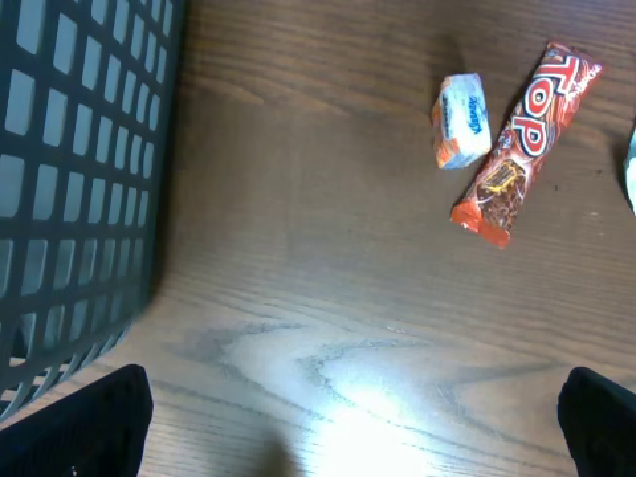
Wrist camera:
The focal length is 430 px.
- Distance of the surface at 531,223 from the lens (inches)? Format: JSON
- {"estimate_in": 13.6}
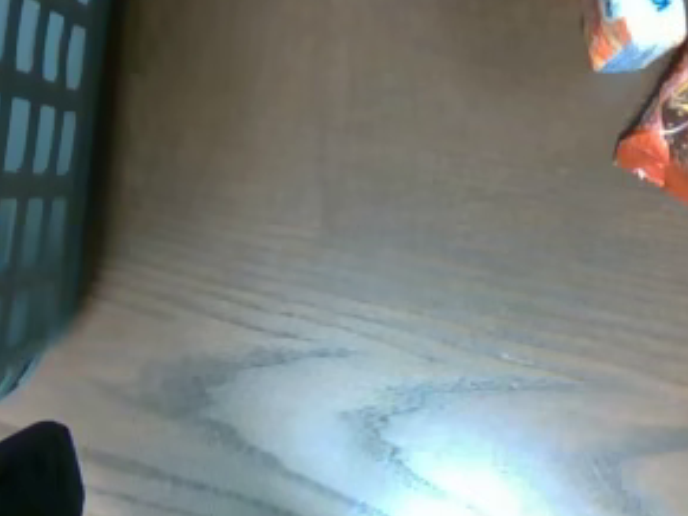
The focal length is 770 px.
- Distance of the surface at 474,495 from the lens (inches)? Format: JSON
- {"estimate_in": 14.4}
